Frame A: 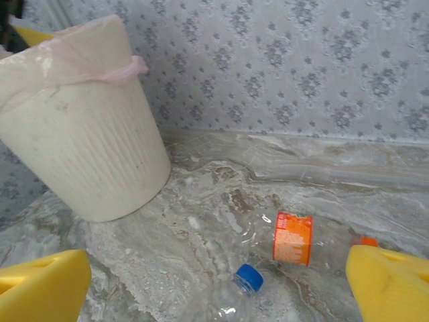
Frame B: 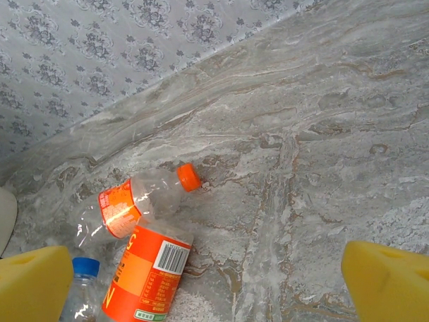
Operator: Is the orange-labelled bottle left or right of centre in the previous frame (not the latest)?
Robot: Right
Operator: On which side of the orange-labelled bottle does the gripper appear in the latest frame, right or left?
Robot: Right
